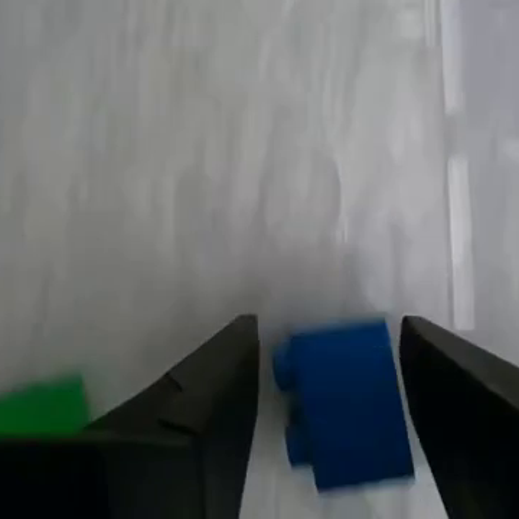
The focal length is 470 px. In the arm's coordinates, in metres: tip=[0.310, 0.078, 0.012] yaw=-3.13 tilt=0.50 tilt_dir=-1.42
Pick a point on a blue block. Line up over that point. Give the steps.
Blue block: pixel (342, 404)
Where the gripper would land: (326, 338)
Offset right in the picture ≈ 0.002 m
Offset up in the picture ≈ -0.013 m
Picture right, in the arm's axes = (cos(yaw), sin(yaw)) = (cos(-3.13), sin(-3.13)) = (-1.000, -0.012)
Picture up, in the arm's axes = (-sin(yaw), cos(yaw)) = (0.012, -1.000)
Move = offset right * picture right + offset up * picture up = 0.002 * (-1.000, -0.012) + (-0.013) * (0.012, -1.000) = (-0.002, 0.013) m
Target = tip + move = (0.310, 0.078) + (-0.002, 0.013) = (0.308, 0.091) m
Length of the move = sqrt((-0.002)^2 + 0.013^2) = 0.013 m
Lined up to begin with (within 0.02 m)? 0.013 < 0.02, so yes
